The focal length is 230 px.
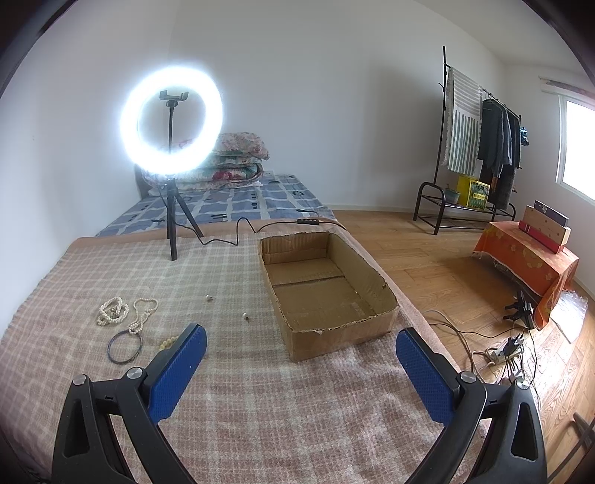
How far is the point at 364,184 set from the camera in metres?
1.91

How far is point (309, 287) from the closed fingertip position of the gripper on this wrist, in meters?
0.30

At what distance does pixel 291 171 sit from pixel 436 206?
61.62 inches

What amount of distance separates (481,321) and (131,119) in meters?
1.45

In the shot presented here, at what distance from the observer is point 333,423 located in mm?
213

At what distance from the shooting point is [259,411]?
0.728ft

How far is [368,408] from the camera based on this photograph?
8.92 inches

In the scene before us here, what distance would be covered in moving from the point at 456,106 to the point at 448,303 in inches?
64.05

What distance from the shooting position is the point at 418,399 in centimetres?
22.8

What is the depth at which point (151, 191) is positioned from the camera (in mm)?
1112

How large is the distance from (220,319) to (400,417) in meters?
0.30

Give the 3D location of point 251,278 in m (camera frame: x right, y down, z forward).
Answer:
(-0.097, 0.040, 0.457)

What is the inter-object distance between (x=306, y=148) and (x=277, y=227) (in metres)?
1.25

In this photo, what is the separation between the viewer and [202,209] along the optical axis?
2.938 ft

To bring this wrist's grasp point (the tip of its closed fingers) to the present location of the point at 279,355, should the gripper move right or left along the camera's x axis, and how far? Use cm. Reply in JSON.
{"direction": "left", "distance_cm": 3.0}

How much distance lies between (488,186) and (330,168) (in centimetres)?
161.8

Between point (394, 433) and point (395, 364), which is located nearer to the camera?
point (394, 433)

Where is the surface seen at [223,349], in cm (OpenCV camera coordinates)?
(-11.0, 13.1, 30.1)

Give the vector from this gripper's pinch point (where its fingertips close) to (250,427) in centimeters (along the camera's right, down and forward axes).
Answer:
(-5.7, 15.3, 7.3)

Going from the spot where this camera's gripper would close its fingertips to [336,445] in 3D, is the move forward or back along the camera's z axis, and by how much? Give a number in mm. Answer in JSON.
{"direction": "forward", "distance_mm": 58}

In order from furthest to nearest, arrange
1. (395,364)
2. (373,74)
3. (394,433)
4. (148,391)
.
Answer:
(373,74) → (395,364) → (394,433) → (148,391)

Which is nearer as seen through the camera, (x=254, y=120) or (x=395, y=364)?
(x=395, y=364)

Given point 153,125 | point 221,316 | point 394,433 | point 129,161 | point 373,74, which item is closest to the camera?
point 394,433

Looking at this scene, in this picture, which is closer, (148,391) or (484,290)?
(148,391)

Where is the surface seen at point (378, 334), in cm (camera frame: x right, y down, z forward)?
(11.8, 11.5, 31.8)

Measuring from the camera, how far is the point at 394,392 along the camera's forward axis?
0.24 m

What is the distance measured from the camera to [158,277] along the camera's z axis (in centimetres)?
43.6
